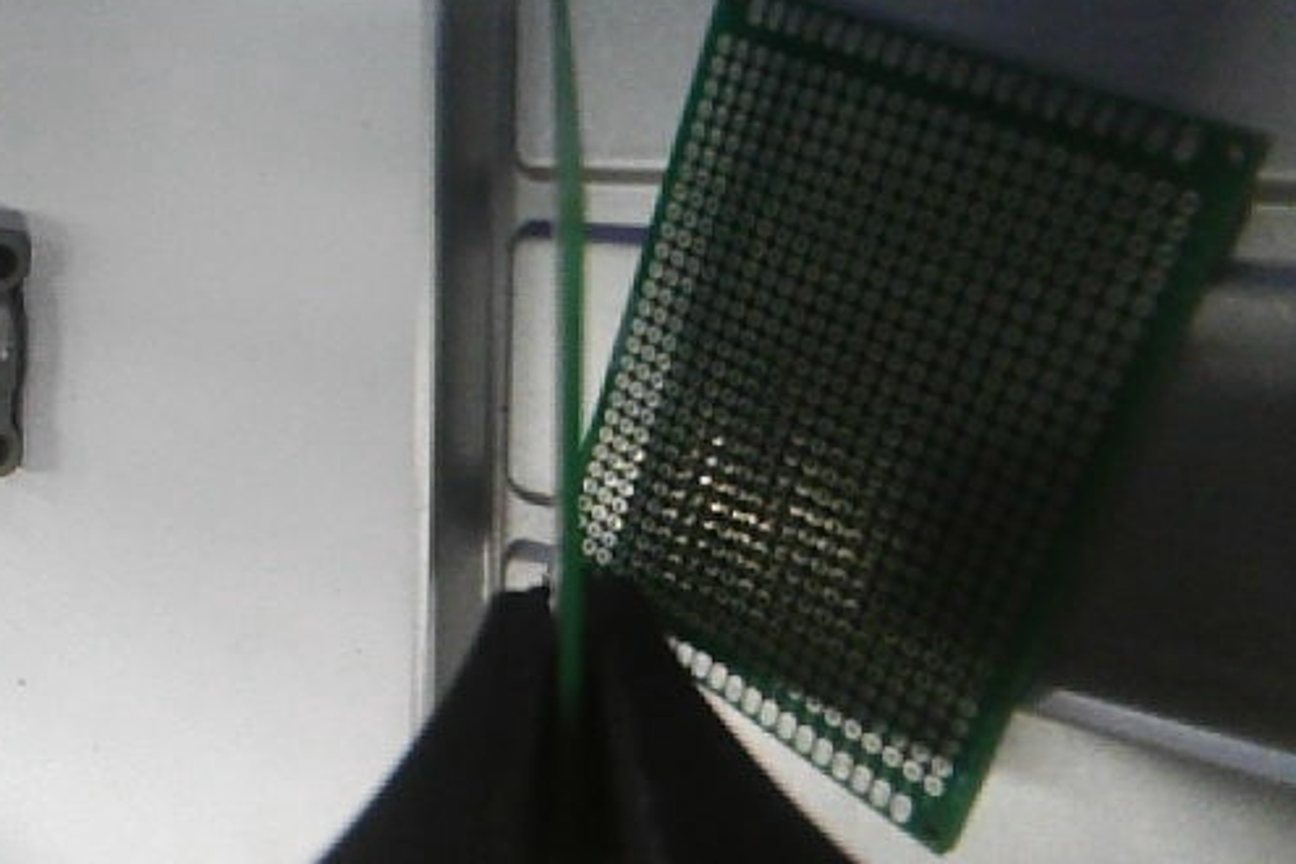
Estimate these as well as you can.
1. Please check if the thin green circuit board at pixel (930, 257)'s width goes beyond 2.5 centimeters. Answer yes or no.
yes
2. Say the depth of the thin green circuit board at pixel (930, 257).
13.5 centimeters
